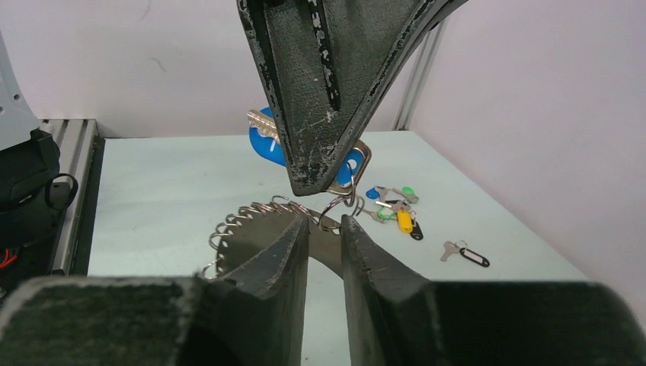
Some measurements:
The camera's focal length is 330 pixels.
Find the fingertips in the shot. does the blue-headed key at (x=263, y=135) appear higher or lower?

Higher

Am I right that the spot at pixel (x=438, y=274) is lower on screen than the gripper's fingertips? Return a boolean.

True

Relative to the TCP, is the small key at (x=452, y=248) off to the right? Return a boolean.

True

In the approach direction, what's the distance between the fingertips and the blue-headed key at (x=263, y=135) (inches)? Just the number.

0.7

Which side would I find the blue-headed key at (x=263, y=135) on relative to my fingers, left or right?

left

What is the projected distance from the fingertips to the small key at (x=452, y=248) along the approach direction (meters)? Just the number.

0.175

